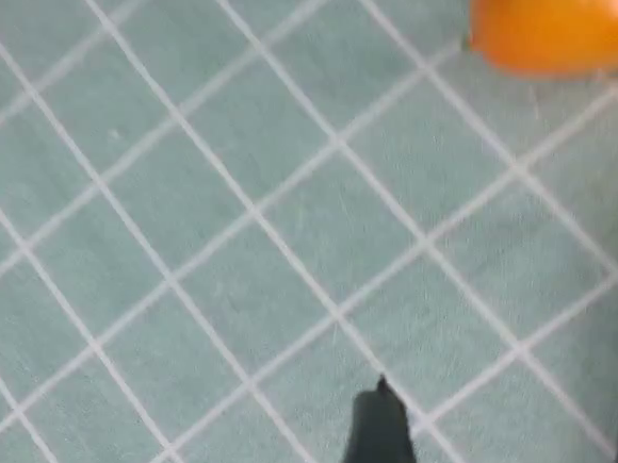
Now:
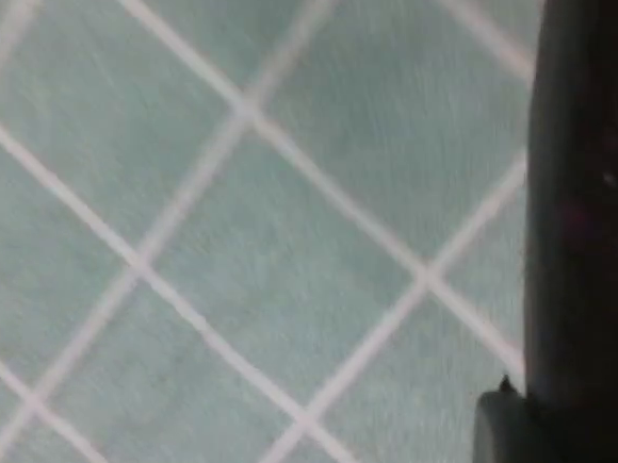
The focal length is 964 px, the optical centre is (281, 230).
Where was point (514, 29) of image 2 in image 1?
[598, 242]
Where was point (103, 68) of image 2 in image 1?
[343, 215]
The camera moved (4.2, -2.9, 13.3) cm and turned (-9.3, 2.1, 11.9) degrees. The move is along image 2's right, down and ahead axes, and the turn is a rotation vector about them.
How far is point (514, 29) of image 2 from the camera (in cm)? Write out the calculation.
Same point in image 1: (598, 242)
Lens distortion: small
Corrected for the turn = (598, 242) rotated by (9.3, -2.1, -11.9) degrees = (544, 24)
Disparity in x = 544 − 514 = 30 px
Pixels from centre = 544 − 281 = 263 px
Depth = (focal length × move right − pixels from centre × move ahead) / disparity = (964 × 4.2 − 263 × 13.3) / 30 = (4048.8 − 3497.9) / 30 = 550.9 / 30 = 18.4 cm
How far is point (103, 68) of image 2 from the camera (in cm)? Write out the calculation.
Same point in image 1: (343, 215)
Lens distortion: small
Corrected for the turn = (343, 215) rotated by (9.3, -2.1, -11.9) degrees = (288, 49)
Disparity in x = 288 − 103 = 185 px
Pixels from centre = 288 − 281 = 7 px
Depth = (focal length × move right − pixels from centre × move ahead) / disparity = (964 × 4.2 − 7 × 13.3) / 185 = (4048.8 − 93.1) / 185 = 3955.7 / 185 = 21.4 cm
